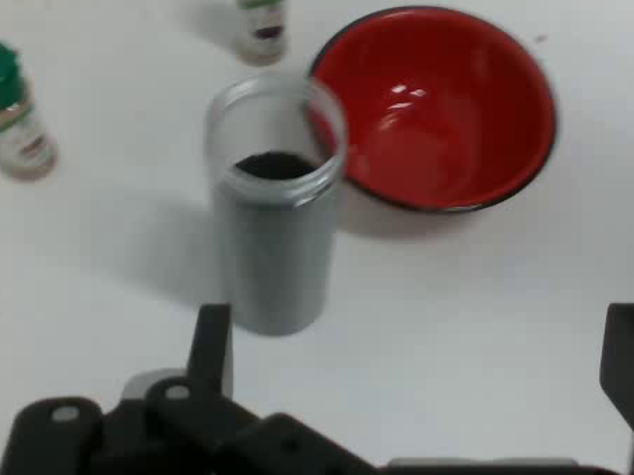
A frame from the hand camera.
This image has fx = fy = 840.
viewer distance to the spot at (10, 66) - 18 inches.
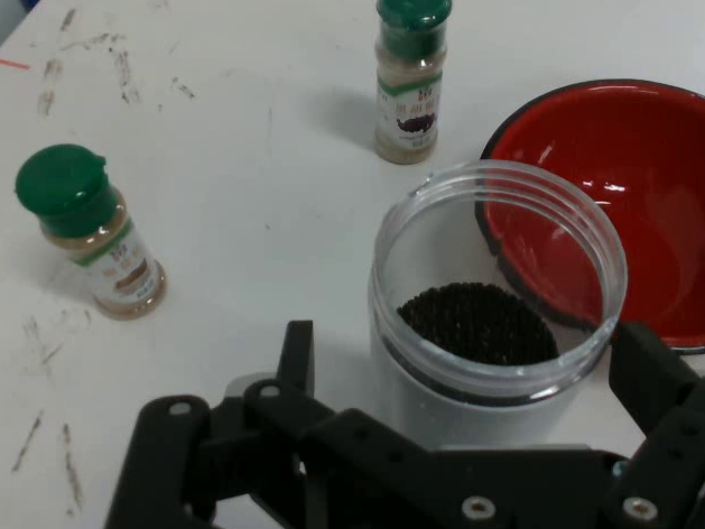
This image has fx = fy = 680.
viewer distance to the spot at (383, 12) - 13 inches.
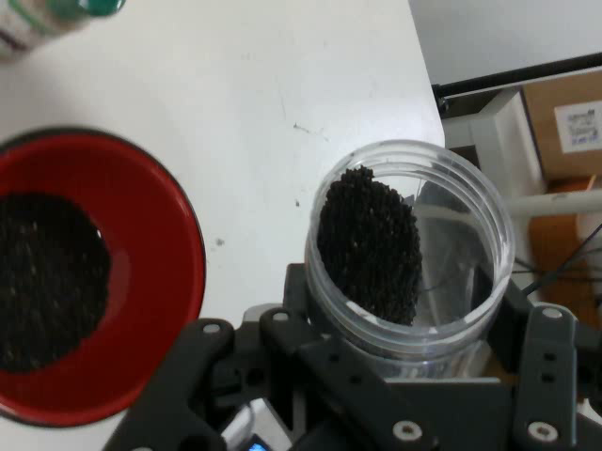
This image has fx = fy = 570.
viewer distance to the green-capped bottle @ (57, 14) - 11 inches.
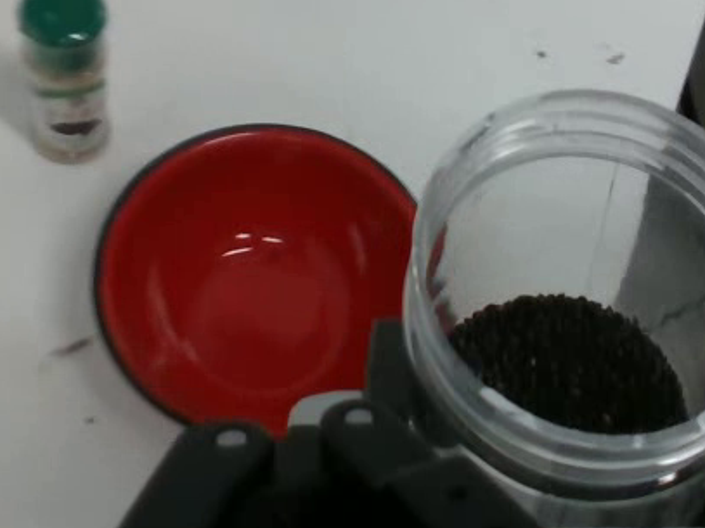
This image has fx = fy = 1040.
viewer distance to the bottle @ (64, 68) - 18 inches.
